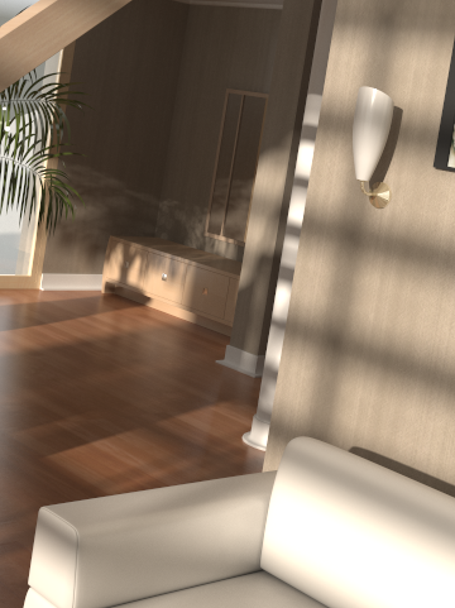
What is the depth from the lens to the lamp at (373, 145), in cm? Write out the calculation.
Edges: (376, 88), (371, 205)
Real size across the view ≈ 34.7 cm
Size in the image = √((376 − 371)² + (205 − 88)²) = 117 px
Focal length ≈ 1120 px
Depth = focal length × real size ÷ size in the image = 1120 × 34.7 ÷ 117 = 332.2 cm
